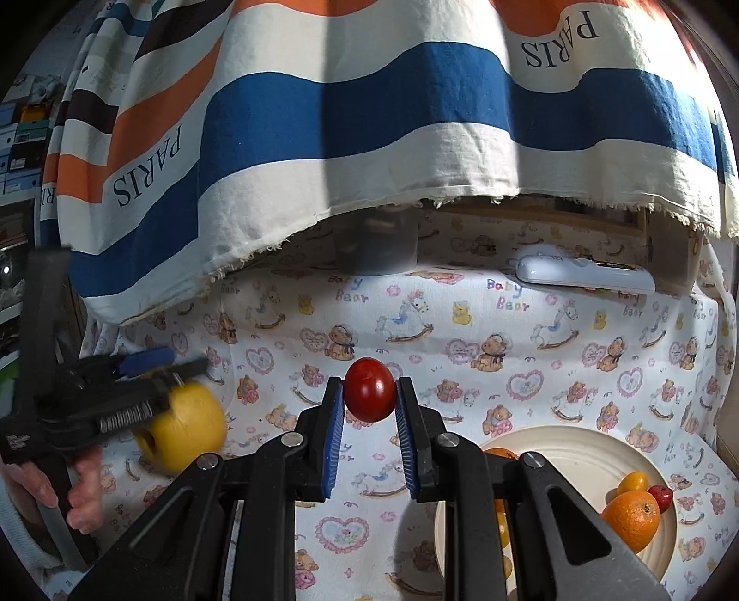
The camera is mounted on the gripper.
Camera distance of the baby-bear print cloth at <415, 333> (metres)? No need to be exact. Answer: 0.23
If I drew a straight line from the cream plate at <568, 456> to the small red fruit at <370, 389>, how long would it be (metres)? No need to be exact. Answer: 0.21
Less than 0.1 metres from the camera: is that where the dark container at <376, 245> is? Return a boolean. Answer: False
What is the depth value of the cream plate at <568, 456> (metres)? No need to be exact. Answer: 0.18
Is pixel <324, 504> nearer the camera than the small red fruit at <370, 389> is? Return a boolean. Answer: False
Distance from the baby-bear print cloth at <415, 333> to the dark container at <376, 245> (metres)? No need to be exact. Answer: 0.08
